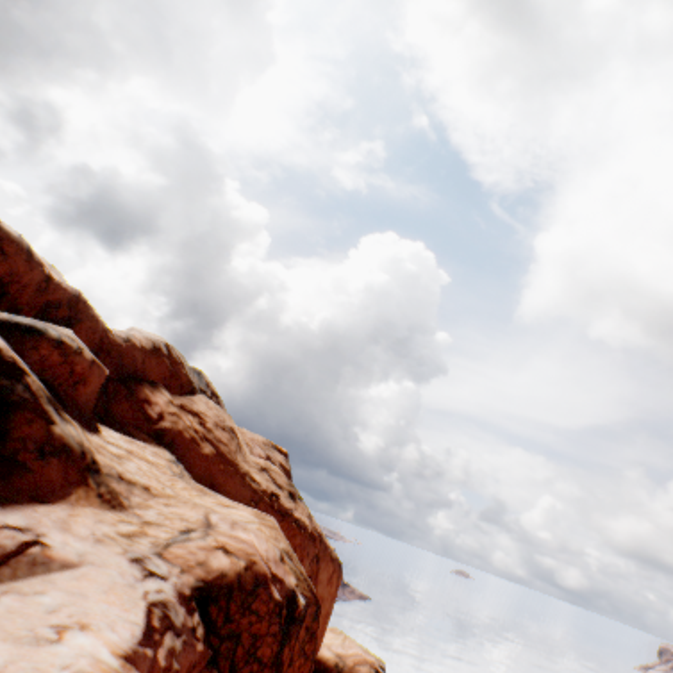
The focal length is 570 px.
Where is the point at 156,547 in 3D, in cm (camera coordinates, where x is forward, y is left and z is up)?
(1907, 558, -653)

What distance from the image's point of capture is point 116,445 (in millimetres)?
24547

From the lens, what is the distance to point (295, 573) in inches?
900

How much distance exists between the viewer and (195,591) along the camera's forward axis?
59.1 feet

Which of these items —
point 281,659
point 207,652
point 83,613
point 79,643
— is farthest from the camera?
point 281,659

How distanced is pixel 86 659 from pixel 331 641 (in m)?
38.7

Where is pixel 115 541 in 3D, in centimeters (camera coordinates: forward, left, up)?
(1831, 656, -608)

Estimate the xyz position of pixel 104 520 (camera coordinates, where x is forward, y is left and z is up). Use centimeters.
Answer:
(1918, 722, -570)

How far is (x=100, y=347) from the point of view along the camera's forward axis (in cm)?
2939

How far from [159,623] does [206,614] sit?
2.56 m

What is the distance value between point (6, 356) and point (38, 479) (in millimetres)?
4510

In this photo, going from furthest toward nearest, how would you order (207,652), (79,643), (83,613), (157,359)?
(157,359) > (207,652) > (83,613) > (79,643)

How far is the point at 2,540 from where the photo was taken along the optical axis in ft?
51.9

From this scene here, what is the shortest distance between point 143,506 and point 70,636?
7.72m

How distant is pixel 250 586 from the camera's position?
63.5 feet

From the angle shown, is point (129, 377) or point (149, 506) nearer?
point (149, 506)

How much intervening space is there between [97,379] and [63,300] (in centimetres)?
432

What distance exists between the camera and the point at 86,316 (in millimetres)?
28598

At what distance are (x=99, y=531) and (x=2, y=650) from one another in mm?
5473

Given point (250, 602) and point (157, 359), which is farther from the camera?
point (157, 359)

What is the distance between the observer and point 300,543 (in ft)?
115

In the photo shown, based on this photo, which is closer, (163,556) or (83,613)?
(83,613)

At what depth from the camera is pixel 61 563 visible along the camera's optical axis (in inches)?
643
